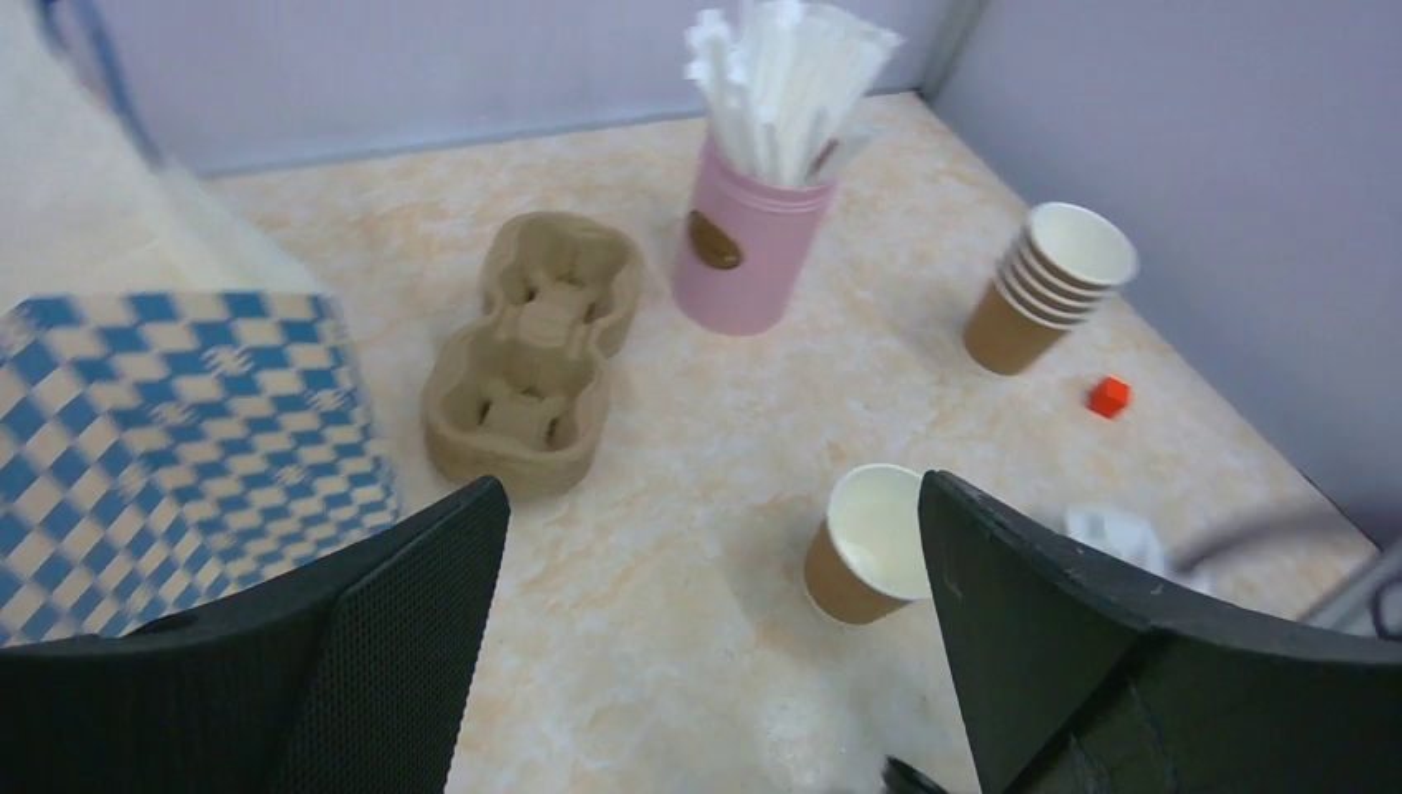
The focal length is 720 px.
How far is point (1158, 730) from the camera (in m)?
0.07
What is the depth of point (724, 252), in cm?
54.4
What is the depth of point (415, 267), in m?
0.58
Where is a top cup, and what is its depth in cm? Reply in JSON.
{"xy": [1083, 248], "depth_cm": 54.8}
